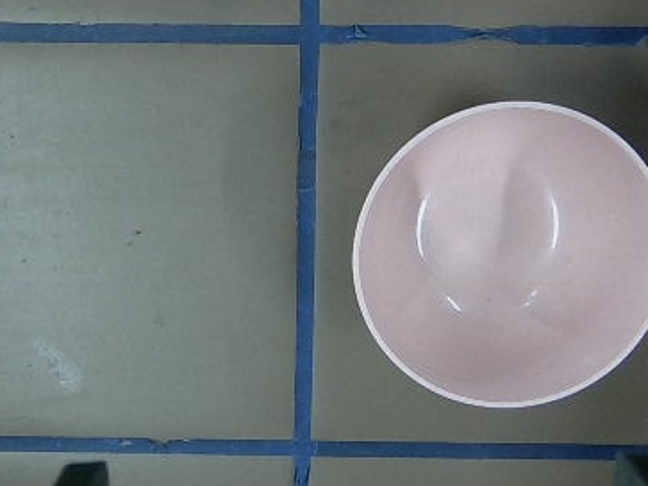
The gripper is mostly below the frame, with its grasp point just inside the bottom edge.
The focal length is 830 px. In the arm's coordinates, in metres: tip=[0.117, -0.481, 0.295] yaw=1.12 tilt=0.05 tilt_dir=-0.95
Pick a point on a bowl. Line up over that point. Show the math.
Bowl: pixel (515, 233)
Spot straight below the gripper: (331, 210)
Gap right in the picture ≈ 0.101 m
Gap up in the picture ≈ -0.013 m
Picture right, in the arm's axes = (cos(yaw), sin(yaw)) = (cos(1.12), sin(1.12)) = (0.436, 0.900)
Picture up, in the arm's axes = (-sin(yaw), cos(yaw)) = (-0.900, 0.436)
Move = gap right × picture right + gap up × picture up = 0.101 × (0.436, 0.900) + (-0.013) × (-0.900, 0.436) = (0.056, 0.085) m
New position = tip + move = (0.117, -0.481) + (0.056, 0.085) = (0.173, -0.396) m
Distance to move = √(0.056² + 0.085²) = 0.102 m
Lined up already (within 0.02 m)? 0.102 ≥ 0.02, so no
